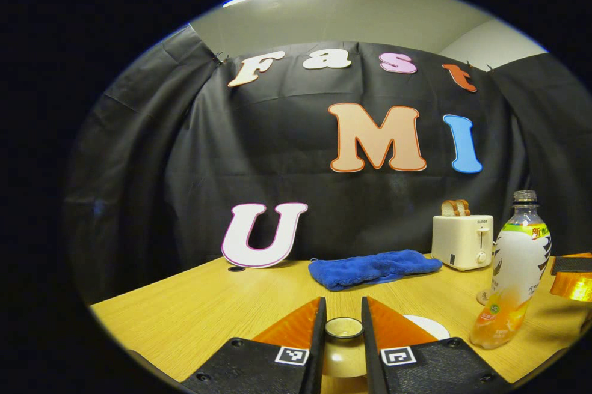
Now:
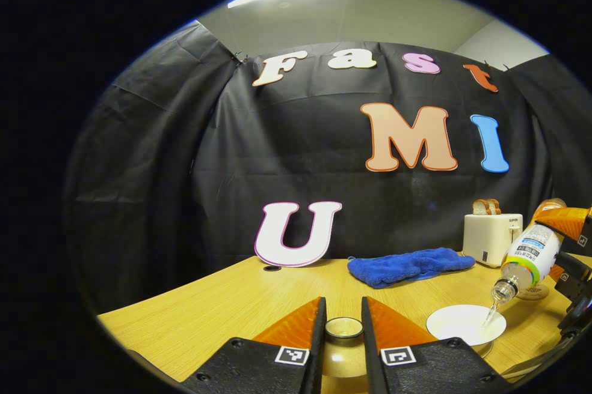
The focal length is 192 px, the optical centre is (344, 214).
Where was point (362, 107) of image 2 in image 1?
[330, 108]
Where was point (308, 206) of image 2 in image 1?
[274, 207]
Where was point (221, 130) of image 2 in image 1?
[194, 131]
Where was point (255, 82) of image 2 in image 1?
[230, 83]
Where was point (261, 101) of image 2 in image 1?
[235, 101]
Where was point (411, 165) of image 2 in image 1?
[378, 165]
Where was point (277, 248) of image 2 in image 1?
[242, 249]
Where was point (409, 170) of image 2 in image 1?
[375, 171]
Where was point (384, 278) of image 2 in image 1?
[339, 281]
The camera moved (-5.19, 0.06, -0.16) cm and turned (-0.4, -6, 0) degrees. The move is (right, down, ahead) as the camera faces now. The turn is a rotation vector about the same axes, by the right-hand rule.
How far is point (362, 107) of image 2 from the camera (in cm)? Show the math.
Same point in image 1: (330, 108)
Lens distortion: too large to triangulate
Depth by eye ≈ 61.3 cm
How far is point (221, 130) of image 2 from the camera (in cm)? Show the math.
Same point in image 1: (194, 131)
Lens distortion: too large to triangulate
Depth by eye ≈ 63.2 cm
